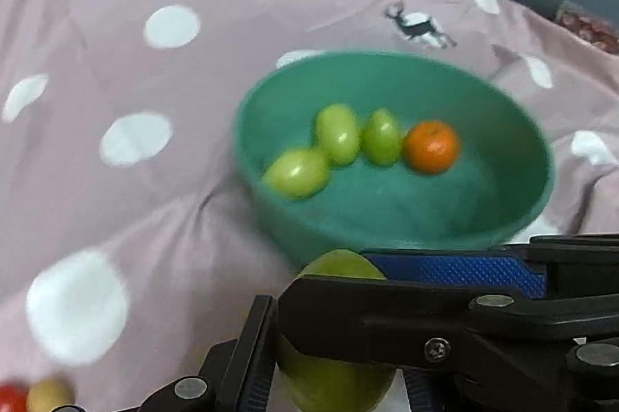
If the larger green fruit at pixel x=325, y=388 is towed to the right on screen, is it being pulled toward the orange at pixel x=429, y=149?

Yes.

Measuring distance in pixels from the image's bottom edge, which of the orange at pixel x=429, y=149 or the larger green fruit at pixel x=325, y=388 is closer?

The larger green fruit.

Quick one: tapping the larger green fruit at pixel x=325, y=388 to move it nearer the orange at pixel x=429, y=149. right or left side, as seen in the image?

Left.

